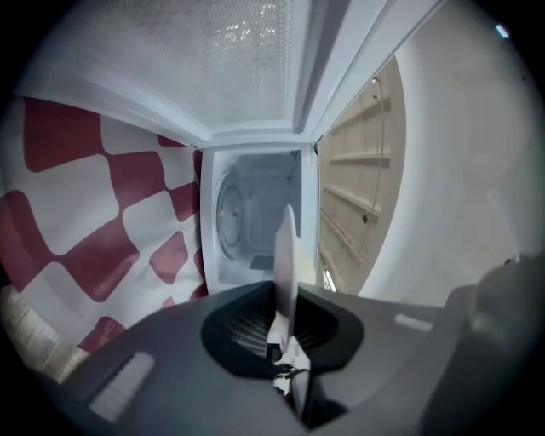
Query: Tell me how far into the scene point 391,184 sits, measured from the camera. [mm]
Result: 1106
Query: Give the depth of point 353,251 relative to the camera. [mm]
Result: 3612
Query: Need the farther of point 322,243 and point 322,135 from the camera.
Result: point 322,243
